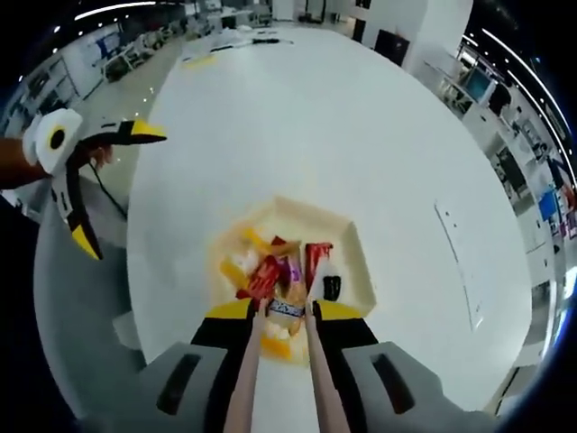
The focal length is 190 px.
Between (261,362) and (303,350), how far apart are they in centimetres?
5.7

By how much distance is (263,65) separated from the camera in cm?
50.9

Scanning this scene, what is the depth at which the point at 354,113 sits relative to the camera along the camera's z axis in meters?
0.40

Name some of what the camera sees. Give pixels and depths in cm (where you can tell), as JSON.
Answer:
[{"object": "small wrapped sweet", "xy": [286, 309]}, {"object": "cream-coloured hexagonal container", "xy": [356, 258], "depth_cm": 23.4}]

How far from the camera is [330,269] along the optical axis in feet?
0.75

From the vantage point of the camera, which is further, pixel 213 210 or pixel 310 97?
pixel 310 97

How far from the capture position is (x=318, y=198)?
0.29m

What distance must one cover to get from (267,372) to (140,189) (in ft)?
1.22

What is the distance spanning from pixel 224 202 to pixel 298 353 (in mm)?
236

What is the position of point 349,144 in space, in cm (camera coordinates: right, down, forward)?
(12.7, -14.7, 34.9)

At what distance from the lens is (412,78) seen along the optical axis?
0.64 meters

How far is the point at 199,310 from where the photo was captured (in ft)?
0.71

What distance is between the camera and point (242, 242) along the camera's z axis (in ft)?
0.78

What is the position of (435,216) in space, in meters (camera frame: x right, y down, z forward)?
(0.296, -0.004, 0.295)

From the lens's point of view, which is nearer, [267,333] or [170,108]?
[267,333]

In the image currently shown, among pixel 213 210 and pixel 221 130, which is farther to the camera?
pixel 221 130

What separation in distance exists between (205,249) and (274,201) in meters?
0.12

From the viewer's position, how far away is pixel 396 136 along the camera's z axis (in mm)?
379
